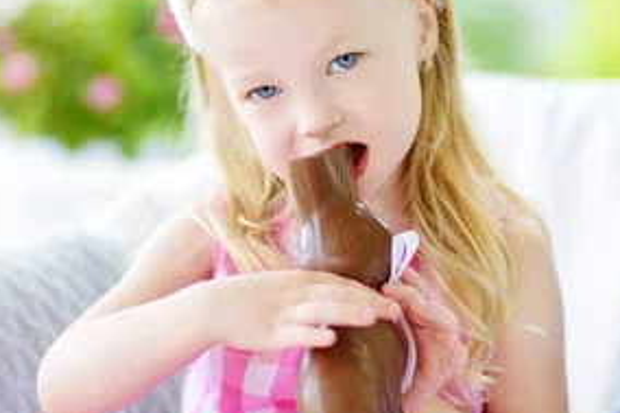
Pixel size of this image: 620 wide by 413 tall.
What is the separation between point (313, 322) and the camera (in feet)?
3.84

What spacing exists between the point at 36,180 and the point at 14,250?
159cm

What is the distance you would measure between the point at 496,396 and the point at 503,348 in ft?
0.15

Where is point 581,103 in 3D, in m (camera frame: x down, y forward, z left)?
(-0.13, 2.04, -0.35)

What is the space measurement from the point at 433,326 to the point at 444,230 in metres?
0.22

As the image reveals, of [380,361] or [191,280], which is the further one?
[191,280]

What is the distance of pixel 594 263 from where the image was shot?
1883 millimetres

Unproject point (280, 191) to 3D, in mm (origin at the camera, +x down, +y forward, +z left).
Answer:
(-15, 1498, 28)

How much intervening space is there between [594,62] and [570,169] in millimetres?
1861

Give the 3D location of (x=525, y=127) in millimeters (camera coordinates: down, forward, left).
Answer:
(-102, 2038, -278)

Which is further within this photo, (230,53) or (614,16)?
(614,16)

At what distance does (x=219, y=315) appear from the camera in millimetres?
1264

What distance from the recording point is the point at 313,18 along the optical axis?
128cm

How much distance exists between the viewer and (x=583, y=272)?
189cm

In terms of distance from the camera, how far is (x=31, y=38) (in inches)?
131

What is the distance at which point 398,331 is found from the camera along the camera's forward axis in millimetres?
1209

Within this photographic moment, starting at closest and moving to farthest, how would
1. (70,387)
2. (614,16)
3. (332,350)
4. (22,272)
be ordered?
(332,350) → (70,387) → (22,272) → (614,16)

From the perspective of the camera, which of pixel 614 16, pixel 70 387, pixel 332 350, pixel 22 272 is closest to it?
pixel 332 350

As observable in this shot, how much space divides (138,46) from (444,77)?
1.98 m

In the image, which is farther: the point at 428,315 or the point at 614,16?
the point at 614,16

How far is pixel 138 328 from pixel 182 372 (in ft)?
1.69

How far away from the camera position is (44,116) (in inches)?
130

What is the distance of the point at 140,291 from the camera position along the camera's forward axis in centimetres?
147
